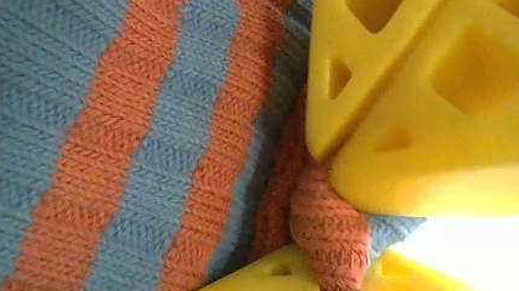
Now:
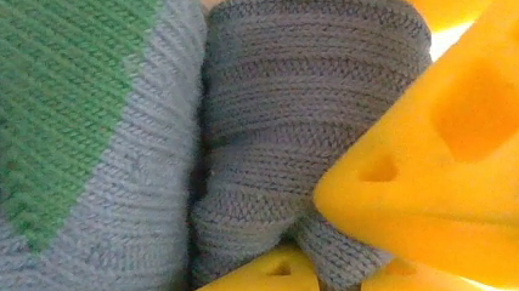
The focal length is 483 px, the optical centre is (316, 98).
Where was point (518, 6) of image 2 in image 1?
moved
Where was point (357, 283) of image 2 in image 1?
moved
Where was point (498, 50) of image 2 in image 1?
moved
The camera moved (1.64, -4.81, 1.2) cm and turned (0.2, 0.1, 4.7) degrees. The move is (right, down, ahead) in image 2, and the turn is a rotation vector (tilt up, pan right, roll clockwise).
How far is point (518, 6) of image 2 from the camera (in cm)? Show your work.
Same point in image 1: it moved, so can't triangulate
Depth by eye: about 5.4 cm
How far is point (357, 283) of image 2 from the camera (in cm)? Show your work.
Same point in image 1: it moved, so can't triangulate
Depth by eye: about 7.5 cm
